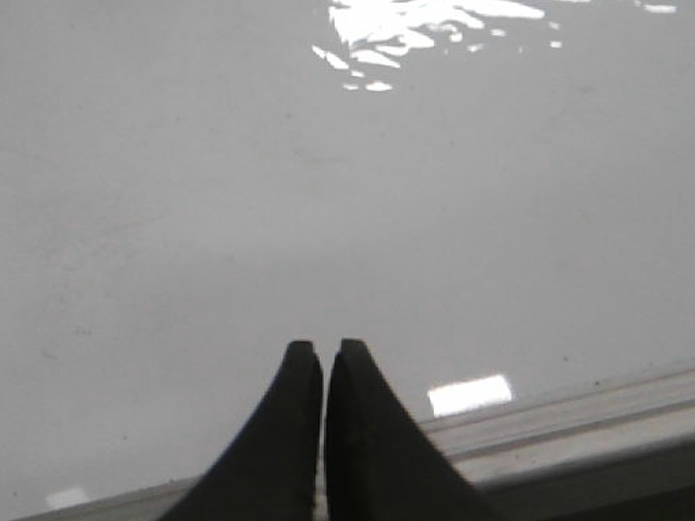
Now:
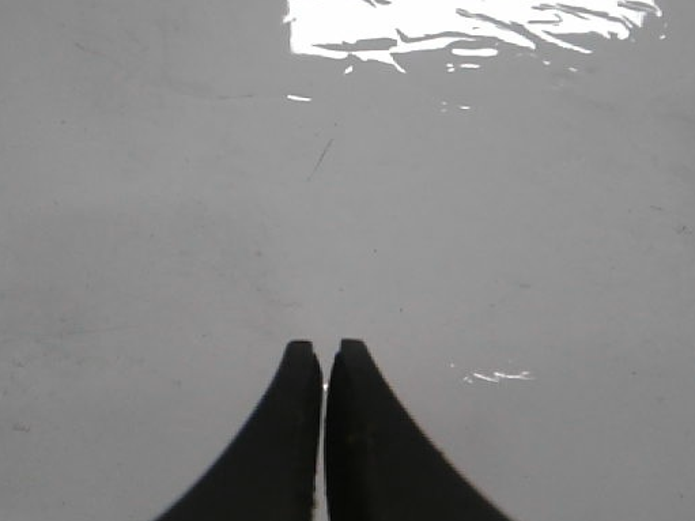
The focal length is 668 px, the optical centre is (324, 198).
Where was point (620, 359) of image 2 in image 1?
out of view
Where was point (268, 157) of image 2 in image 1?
[281, 15]
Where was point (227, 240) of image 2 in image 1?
[254, 107]
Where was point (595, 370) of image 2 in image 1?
[689, 162]
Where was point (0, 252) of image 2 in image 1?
[35, 165]
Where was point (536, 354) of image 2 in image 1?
[616, 157]
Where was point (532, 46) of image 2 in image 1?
out of view
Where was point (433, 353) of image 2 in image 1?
[496, 179]
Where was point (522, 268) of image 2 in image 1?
[582, 69]
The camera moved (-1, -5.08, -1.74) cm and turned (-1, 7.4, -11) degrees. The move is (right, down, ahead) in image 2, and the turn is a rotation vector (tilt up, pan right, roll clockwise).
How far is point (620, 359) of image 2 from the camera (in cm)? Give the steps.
Match in image 1: out of view, so can't triangulate
Depth by eye: about 21.5 cm
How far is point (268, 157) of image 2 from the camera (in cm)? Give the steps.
Match in image 1: (281, 15)
Lens distortion: small
Without the rotation = (281, 15) rotated by (1, -7.4, 11) degrees = (231, -13)
Disparity in y = -13 - 157 = -170 px
Pixels from centre = -13 - 198 = -211 px
Depth = (focal length * move down - pixels from centre * move ahead) / disparity = (668 * (-5.08) - (-211) * (-1.74)) / (-170) = (-3393.44 - 367.14) / (-170) = -3760.58 / (-170) = 22.1 cm
